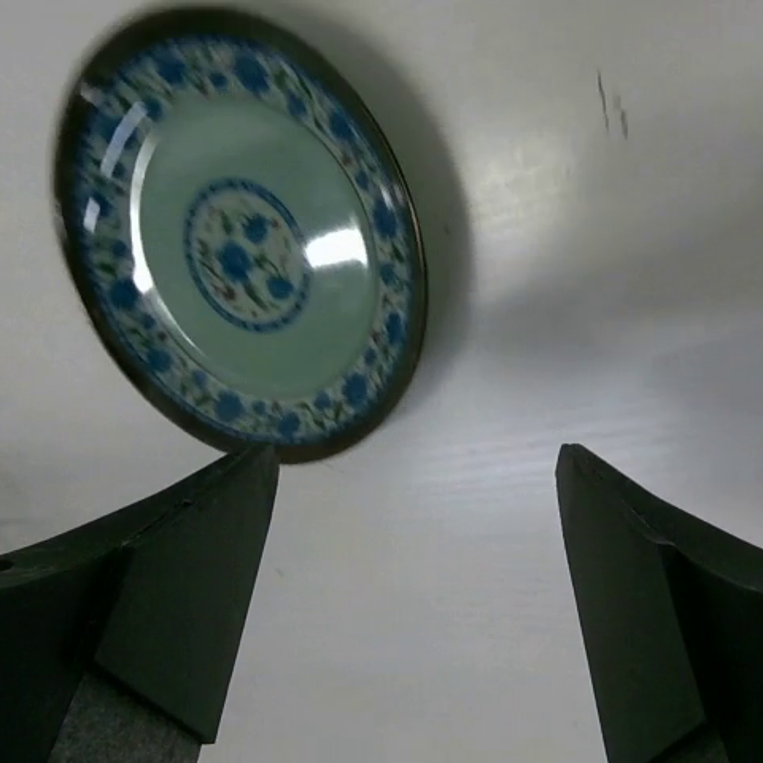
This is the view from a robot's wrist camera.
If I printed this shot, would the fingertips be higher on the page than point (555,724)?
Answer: Yes
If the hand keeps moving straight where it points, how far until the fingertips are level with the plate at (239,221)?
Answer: 9.7 centimeters
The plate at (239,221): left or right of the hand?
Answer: Left
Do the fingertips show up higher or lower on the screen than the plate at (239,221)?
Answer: Lower
